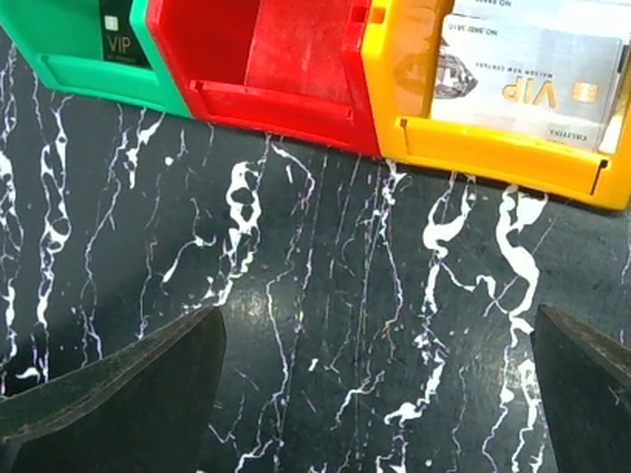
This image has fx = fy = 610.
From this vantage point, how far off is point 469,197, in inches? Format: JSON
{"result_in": 12.5}
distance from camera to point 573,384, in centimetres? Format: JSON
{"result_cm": 11.3}
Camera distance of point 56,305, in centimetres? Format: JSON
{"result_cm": 45.8}
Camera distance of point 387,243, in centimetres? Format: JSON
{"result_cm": 33.9}
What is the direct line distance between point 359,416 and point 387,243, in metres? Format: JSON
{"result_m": 0.101}
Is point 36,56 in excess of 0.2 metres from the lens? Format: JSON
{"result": true}
